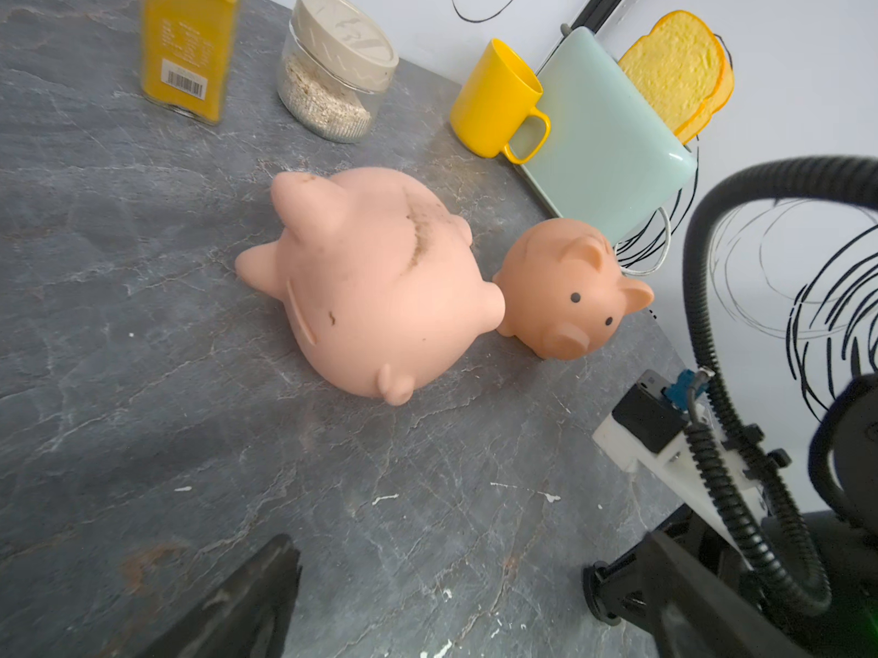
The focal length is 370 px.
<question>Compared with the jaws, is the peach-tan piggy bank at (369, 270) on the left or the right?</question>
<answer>left</answer>
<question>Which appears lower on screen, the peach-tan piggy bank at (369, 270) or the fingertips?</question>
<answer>the fingertips</answer>
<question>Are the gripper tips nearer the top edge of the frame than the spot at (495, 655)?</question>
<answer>yes</answer>
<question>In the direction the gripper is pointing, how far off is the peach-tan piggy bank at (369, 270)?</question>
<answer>~8.3 centimeters</answer>
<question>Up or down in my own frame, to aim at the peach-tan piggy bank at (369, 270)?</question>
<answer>up</answer>
